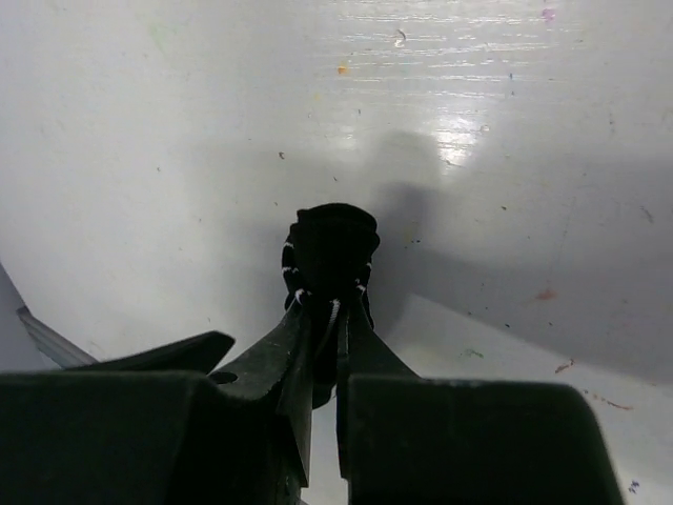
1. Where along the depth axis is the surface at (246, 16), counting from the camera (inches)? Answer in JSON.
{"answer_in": 5.4}
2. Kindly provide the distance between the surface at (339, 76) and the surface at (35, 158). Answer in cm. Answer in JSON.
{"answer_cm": 27.3}
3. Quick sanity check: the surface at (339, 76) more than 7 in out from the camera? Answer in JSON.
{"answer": false}
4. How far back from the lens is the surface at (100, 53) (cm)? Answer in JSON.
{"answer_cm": 19.0}
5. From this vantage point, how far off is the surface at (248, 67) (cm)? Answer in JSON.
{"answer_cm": 14.6}
